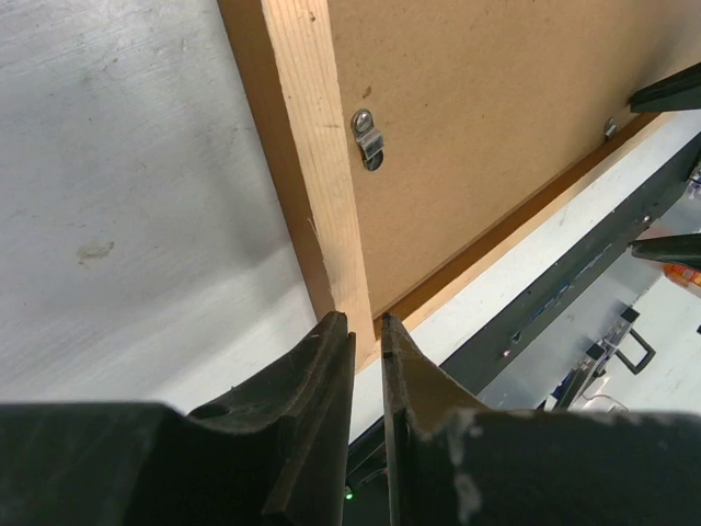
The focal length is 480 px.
How far off is the spot at <232, 263> from whoever took this picture?
Options: 102 mm | 154 mm | 68 mm
Answer: 154 mm
For this image, determine the depth of the spot at <673, 53>.
Options: 414 mm | 176 mm | 270 mm | 636 mm
Answer: 270 mm
Find the distance between the spot at <462, 194> and the camera.
Options: 201 mm | 117 mm
Answer: 201 mm
the spot at <25, 264> vs the spot at <14, 41>, which is further away
Options: the spot at <14, 41> | the spot at <25, 264>
Answer: the spot at <25, 264>
Tell me the distance between the camera and the spot at <635, 195>.
Options: 273 mm | 439 mm
Answer: 439 mm
Under 200 mm from the camera, the spot at <81, 208>?
Options: No | Yes
Answer: Yes
What's the straight distance from the spot at <25, 264> over to the spot at <81, 208> (mm)?
Answer: 18 mm
